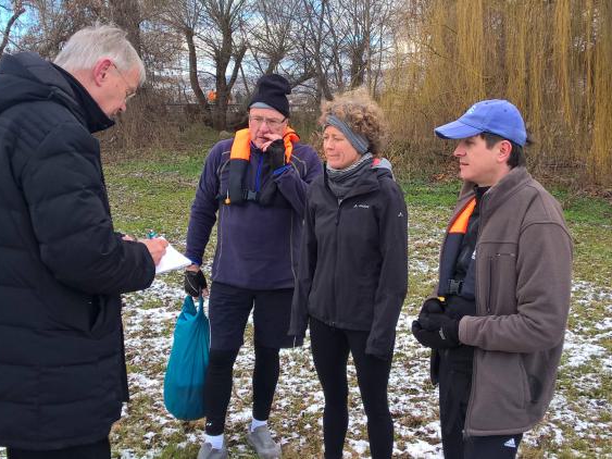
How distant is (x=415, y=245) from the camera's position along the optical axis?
8.47m

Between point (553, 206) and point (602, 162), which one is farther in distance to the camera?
point (602, 162)

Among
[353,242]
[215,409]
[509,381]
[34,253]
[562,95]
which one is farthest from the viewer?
[562,95]

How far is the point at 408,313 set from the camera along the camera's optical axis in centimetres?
559

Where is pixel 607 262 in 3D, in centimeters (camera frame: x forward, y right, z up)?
(751, 371, -41)

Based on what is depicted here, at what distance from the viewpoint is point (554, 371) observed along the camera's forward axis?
2.03 meters

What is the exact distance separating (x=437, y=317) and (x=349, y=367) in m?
2.39

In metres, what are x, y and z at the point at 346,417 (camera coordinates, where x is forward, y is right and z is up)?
(2.87, 0.19, -0.89)

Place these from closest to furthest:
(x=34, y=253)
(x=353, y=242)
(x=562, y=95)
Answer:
1. (x=34, y=253)
2. (x=353, y=242)
3. (x=562, y=95)

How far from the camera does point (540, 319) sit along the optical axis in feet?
6.11

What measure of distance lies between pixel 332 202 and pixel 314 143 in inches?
436

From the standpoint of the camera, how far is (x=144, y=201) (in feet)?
39.8

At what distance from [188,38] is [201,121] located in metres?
4.29

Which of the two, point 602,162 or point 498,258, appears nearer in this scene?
point 498,258

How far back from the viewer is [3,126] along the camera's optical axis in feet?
5.37

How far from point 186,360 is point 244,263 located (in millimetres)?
609

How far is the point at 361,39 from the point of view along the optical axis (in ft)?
91.9

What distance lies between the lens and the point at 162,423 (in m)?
3.52

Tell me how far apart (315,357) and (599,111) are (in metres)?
9.94

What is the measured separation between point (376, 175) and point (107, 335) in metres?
1.34

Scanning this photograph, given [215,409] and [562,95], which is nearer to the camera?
[215,409]

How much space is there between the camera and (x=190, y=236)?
3.27 metres

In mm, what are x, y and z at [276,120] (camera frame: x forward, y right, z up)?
(3054, -150, 556)
